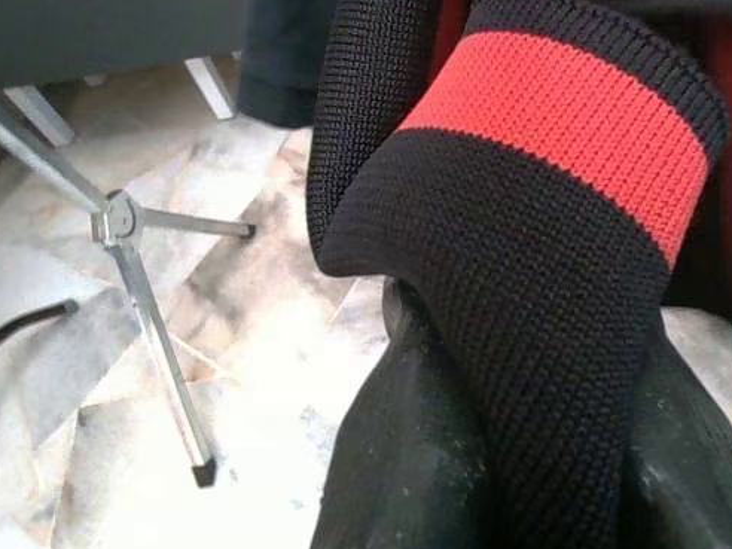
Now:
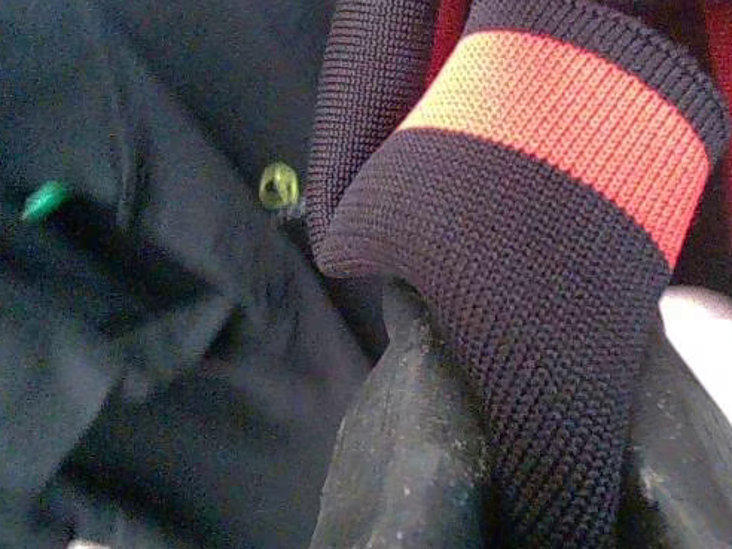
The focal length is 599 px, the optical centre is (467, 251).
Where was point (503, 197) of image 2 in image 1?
moved
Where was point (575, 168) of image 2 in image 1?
moved
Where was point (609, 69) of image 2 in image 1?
moved
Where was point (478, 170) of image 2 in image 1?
moved
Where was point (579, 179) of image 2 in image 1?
moved
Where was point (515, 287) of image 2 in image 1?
moved
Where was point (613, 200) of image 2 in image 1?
moved
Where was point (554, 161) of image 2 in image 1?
moved
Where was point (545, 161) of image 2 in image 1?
moved
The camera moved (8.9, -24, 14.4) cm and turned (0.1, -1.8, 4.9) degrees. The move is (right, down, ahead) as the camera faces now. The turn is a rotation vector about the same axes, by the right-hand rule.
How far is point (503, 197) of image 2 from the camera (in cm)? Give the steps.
In image 1: it moved, so can't triangulate
Estimated depth ≈ 6.0 cm
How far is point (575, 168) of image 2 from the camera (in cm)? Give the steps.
In image 1: it moved, so can't triangulate
Estimated depth ≈ 6.1 cm
